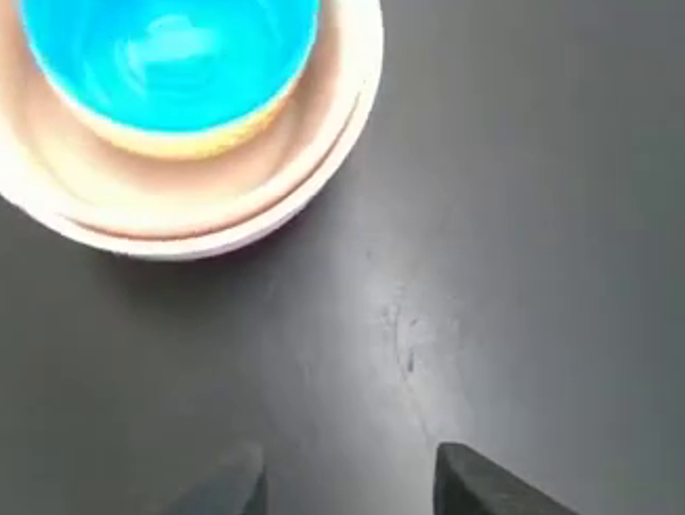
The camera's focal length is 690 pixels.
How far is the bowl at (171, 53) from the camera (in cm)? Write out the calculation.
True size ≈ 10.6 cm
Edges: (43, 68), (303, 68)
Apparent size = 303 - 43 = 260 px
Depth = focal length × true size / apparent size = 690 × 10.6 / 260 = 28.1 cm
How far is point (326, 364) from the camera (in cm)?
38.0
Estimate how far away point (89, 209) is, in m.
0.28
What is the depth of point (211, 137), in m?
0.28
